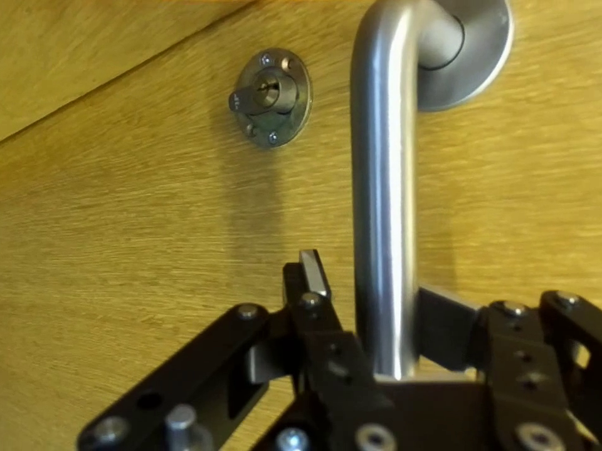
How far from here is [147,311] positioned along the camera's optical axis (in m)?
0.301

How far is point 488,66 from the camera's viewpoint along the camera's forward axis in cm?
16.0

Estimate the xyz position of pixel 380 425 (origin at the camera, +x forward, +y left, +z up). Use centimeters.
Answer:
(7.3, -1.3, -3.3)

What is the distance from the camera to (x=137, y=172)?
0.290m

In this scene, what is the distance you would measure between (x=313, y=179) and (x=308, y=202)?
1.2 cm

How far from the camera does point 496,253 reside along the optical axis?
6.64 inches

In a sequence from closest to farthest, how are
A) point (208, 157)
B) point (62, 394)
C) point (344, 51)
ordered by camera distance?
point (344, 51) → point (208, 157) → point (62, 394)

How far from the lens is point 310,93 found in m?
0.204

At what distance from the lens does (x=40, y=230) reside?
1.274 feet

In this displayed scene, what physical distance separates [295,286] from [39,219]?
1.158 ft

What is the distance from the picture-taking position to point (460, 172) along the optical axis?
0.173 m

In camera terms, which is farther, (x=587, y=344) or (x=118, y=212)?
(x=118, y=212)

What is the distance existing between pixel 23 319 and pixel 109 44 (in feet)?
1.129

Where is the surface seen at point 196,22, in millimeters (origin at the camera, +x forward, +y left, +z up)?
(226, 56, 109)

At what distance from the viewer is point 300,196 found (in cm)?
21.5

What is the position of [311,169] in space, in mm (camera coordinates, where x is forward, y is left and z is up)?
(210, -5, 27)

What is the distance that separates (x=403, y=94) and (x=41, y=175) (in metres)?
0.369

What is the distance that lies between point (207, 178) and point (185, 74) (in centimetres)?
6.5

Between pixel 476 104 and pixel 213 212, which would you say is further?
pixel 213 212

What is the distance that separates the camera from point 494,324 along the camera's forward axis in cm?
11.6

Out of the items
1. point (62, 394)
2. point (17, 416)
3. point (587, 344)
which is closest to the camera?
point (587, 344)

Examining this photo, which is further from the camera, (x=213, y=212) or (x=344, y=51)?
(x=213, y=212)

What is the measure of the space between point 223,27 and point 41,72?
4.89 inches
